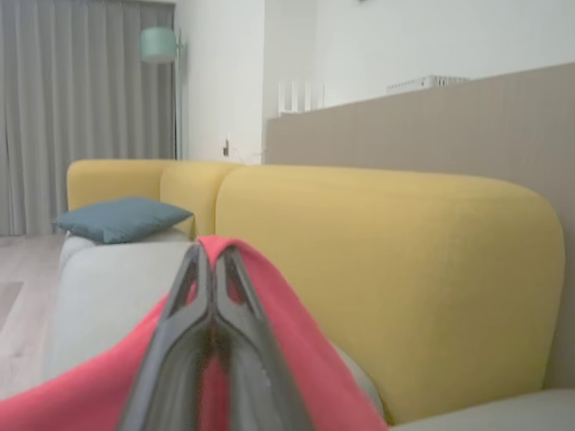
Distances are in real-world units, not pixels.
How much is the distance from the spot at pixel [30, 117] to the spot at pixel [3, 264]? 141.3 cm
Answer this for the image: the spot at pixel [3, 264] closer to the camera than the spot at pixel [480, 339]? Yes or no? no
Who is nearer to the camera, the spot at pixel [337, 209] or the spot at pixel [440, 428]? the spot at pixel [440, 428]
